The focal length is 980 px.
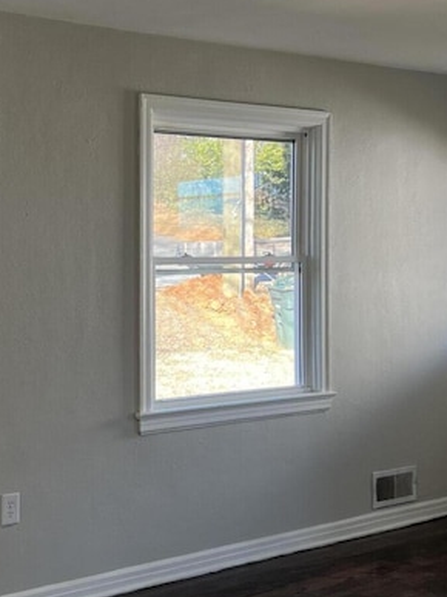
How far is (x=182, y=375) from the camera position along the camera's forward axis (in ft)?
14.5

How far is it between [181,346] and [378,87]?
5.62 feet

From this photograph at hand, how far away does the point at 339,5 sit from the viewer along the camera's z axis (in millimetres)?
3695

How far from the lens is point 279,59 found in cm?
458

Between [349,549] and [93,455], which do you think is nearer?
[93,455]

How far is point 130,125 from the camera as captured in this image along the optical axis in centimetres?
408

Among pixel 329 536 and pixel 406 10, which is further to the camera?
pixel 329 536

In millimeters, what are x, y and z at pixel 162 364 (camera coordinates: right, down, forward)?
(-271, 290, 4350)

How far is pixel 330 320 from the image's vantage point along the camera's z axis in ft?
15.9

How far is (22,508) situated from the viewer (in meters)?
3.85

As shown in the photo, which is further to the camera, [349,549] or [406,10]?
[349,549]

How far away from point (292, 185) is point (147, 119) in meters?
0.98

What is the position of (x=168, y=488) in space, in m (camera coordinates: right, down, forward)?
(-0.24, 0.82, 4.29)

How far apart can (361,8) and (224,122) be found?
902mm

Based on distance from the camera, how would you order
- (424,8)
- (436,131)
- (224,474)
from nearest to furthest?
(424,8) → (224,474) → (436,131)

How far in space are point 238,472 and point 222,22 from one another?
1999 millimetres

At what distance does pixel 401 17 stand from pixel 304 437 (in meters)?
2.00

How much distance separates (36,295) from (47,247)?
0.64 ft

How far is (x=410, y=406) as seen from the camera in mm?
5286

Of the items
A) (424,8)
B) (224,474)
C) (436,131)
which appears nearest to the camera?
(424,8)

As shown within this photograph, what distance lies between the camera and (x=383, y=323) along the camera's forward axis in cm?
512

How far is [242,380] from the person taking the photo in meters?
4.65

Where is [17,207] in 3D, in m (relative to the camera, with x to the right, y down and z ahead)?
(-0.81, -0.36, 3.78)
